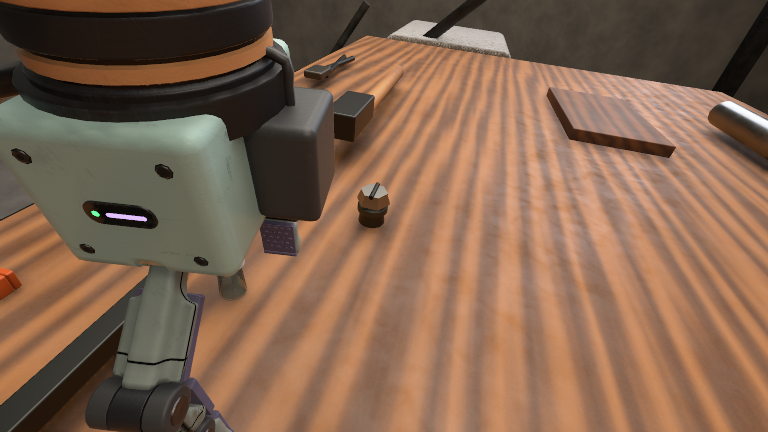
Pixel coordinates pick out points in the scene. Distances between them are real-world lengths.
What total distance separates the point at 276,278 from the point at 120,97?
0.32 meters

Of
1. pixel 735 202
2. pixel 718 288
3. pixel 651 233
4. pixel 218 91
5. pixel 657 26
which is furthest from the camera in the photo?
pixel 657 26

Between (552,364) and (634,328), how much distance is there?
0.12 metres

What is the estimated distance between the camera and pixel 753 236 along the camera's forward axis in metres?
0.56

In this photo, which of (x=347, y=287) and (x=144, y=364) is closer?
(x=144, y=364)

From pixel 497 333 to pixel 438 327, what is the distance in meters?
0.06

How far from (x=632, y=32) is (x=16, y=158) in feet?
12.70

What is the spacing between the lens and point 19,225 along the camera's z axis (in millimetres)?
407

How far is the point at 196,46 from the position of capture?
0.08 meters

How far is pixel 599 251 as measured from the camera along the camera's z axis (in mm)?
488

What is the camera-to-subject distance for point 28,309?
1.056 feet

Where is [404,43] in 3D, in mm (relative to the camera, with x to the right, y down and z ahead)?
(93, -785, 1628)

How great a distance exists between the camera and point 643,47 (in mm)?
2984

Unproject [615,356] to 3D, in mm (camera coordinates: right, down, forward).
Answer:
(226, 137, 349)

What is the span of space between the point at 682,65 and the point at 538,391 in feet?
12.60

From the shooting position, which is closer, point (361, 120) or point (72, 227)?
point (72, 227)

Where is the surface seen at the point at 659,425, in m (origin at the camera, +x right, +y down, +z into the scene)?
(0.229, 0.174, 0.298)

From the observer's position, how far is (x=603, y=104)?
1.02m

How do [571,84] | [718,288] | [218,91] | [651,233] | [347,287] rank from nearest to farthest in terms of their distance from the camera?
1. [218,91]
2. [347,287]
3. [718,288]
4. [651,233]
5. [571,84]

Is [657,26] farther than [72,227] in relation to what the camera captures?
Yes

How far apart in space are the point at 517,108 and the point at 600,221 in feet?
1.76

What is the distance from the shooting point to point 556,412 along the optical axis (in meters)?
0.30

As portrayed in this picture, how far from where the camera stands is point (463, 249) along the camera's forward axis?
0.46 metres
